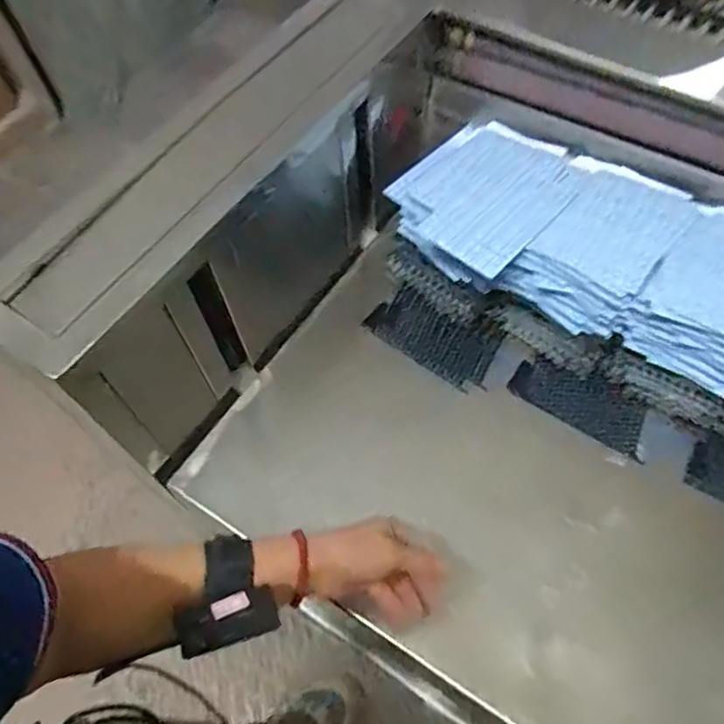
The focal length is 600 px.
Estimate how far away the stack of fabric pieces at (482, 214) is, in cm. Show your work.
Endpoints: (439, 267), (553, 152)
Actual span ≈ 21.0 cm
Span in pixels = √((553 − 439)² + (267 − 152)²) = 162 px
Distance = focal length × actual span / span in pixels = 600 × 21.0 / 162 = 77.8 cm
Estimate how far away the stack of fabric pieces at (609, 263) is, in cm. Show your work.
Endpoints: (645, 185), (551, 318)
Actual span ≈ 19.9 cm
Span in pixels = √((645 − 551)² + (318 − 185)²) = 163 px
Distance = focal length × actual span / span in pixels = 600 × 19.9 / 163 = 73.3 cm
